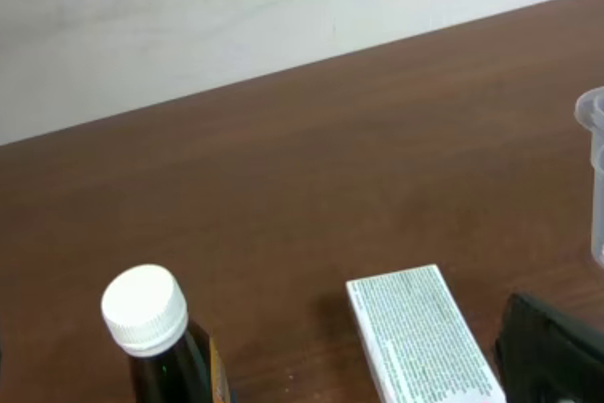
The separation between the fingertips and the white cap at [143, 298] measures 9 centimetres.
Distance from the fingertips to the bottle at [178, 376]: 10 centimetres.
Only counting the approach direction, the white-and-green cardboard box at [437, 386] is forward of the fingertip plane by 9 centimetres.
